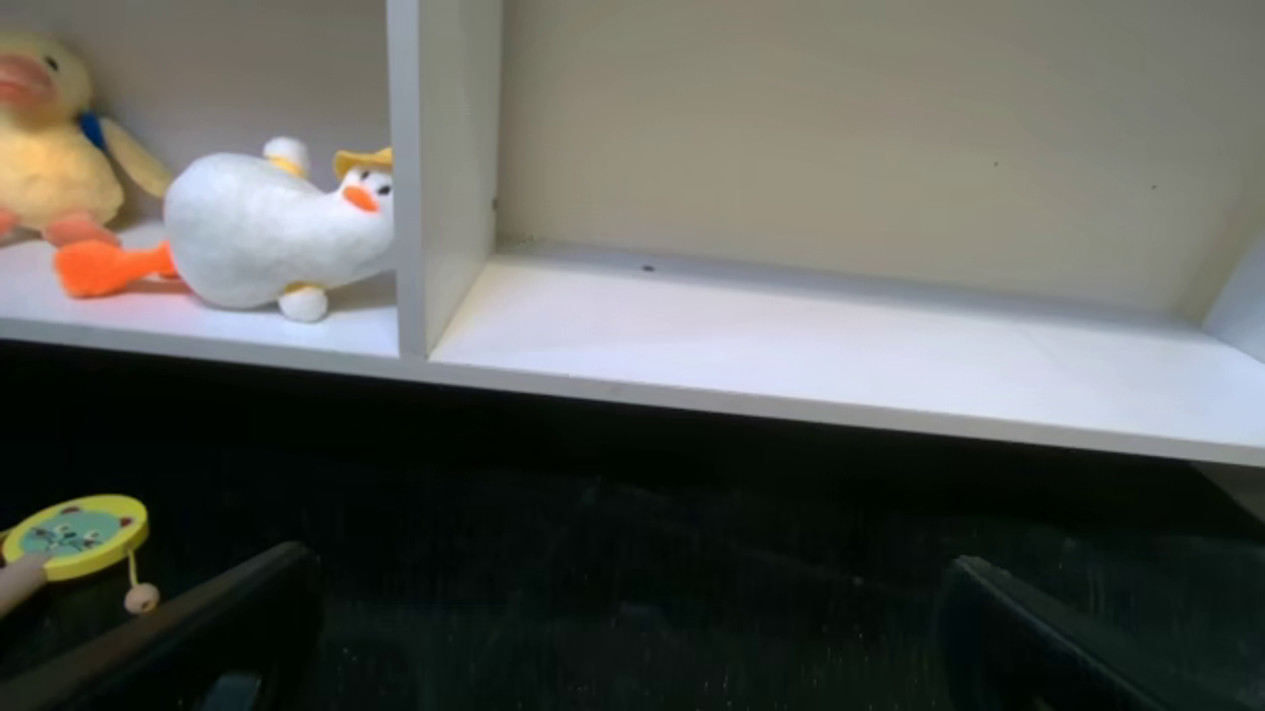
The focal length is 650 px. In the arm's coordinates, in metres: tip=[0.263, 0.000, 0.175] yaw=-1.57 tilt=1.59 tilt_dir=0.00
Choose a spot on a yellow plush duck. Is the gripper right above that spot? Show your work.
Yellow plush duck: pixel (60, 184)
Spot straight below the gripper: below the picture
Offset right in the picture ≈ -0.313 m
Offset up in the picture ≈ 0.273 m
Picture right, in the arm's axes = (cos(yaw), sin(yaw)) = (cos(-1.57), sin(-1.57)) = (0.001, -1.000)
Picture up, in the arm's axes = (-sin(yaw), cos(yaw)) = (1.000, 0.001)
Move = offset right * picture right + offset up * picture up = -0.313 * (0.001, -1.000) + 0.273 * (1.000, 0.001) = (0.273, 0.313) m
Target = tip + move = (0.263, 0.000) + (0.273, 0.313) = (0.536, 0.313) m
Distance to move = sqrt(0.273^2 + 0.313^2) = 0.415 m
Lined up (within 0.02 m)? 0.415 >= 0.02, so no
